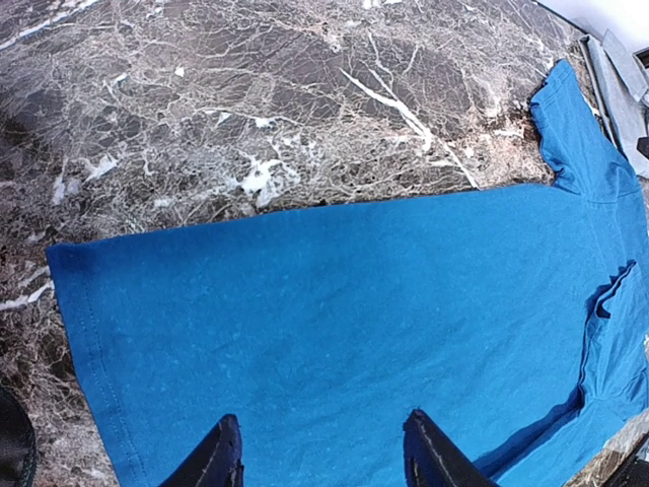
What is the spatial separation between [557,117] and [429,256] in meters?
0.236

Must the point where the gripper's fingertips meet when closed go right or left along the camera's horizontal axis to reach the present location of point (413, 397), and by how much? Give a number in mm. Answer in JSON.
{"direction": "right", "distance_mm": 63}

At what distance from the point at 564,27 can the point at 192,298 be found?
54.8 centimetres

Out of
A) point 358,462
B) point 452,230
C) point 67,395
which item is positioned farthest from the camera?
point 452,230

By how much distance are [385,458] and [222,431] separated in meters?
0.173

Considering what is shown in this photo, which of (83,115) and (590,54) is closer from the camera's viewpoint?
(83,115)

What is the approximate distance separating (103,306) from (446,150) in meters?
0.243

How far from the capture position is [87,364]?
151 mm

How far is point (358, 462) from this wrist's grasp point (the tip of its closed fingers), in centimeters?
14.0

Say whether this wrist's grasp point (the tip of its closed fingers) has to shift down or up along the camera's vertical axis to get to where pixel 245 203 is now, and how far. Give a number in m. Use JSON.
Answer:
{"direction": "up", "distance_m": 0.077}

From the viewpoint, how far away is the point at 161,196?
0.570 ft

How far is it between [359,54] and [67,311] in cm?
24.4

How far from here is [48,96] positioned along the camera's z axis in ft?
0.499

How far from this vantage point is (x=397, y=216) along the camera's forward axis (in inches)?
8.47

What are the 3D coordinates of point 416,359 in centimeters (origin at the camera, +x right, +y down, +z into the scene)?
(6.6, 7.5, 21.4)

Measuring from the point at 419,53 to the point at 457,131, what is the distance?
0.225 ft

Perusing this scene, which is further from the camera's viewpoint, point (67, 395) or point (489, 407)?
point (489, 407)

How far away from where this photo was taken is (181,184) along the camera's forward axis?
177mm

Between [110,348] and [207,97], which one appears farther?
[207,97]

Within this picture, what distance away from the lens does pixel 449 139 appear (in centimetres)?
23.6

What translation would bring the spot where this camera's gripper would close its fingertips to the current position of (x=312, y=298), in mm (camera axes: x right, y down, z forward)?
(-4, -23, 103)

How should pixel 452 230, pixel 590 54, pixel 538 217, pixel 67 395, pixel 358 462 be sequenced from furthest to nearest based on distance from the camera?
pixel 590 54
pixel 538 217
pixel 452 230
pixel 358 462
pixel 67 395

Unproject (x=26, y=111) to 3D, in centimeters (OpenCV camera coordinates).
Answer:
(-17.3, -8.0, 14.7)

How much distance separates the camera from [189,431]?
0.167 meters

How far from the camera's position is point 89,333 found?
0.506 feet

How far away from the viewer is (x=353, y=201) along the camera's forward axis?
0.683ft

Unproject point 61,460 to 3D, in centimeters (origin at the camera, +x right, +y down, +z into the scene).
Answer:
(-15.3, 12.9, 14.1)
